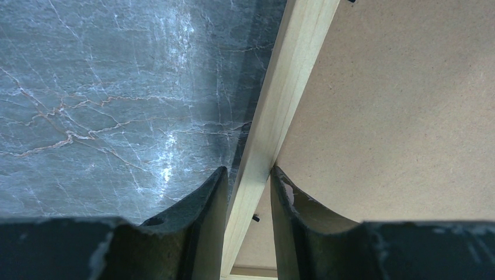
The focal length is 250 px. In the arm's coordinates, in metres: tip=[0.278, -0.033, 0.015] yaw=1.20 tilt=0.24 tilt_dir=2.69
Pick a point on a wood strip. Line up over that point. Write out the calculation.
Wood strip: at (308, 14)
Going straight down, the gripper lands at: (248, 172)
Gap right in the picture ≈ 0.025 m
Gap up in the picture ≈ 0.086 m
Picture right, in the arm's axes = (cos(yaw), sin(yaw)) = (cos(1.20), sin(1.20)) = (0.362, 0.932)
Picture up, in the arm's axes = (-sin(yaw), cos(yaw)) = (-0.932, 0.362)
Move = gap right · picture right + gap up · picture up = 0.025 · (0.362, 0.932) + 0.086 · (-0.932, 0.362) = (-0.071, 0.054) m
Target = tip + move = (0.278, -0.033) + (-0.071, 0.054) = (0.207, 0.021) m
Length of the move = √((-0.071)² + 0.054²) = 0.089 m
Lined up to begin with (within 0.02 m)? 0.089 ≥ 0.02, so no
